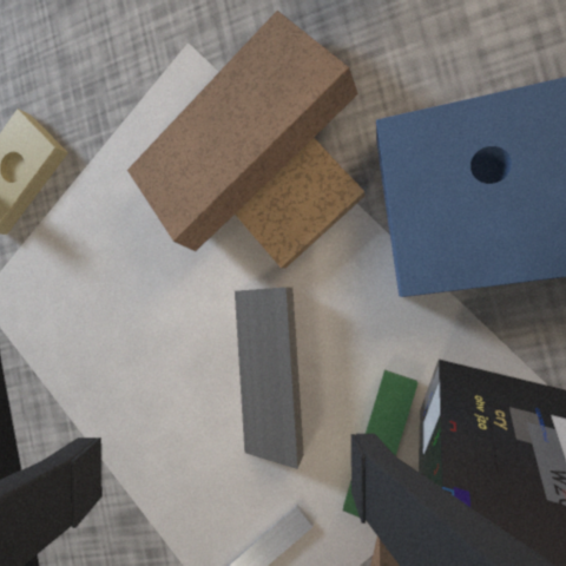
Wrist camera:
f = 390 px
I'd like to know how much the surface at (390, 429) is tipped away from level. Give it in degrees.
0
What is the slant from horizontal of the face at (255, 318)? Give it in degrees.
27
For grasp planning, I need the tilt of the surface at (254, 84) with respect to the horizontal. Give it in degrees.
15
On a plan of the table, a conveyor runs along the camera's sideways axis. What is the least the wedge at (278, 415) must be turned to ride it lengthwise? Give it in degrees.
86
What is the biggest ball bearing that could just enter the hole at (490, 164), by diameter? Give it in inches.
0.9
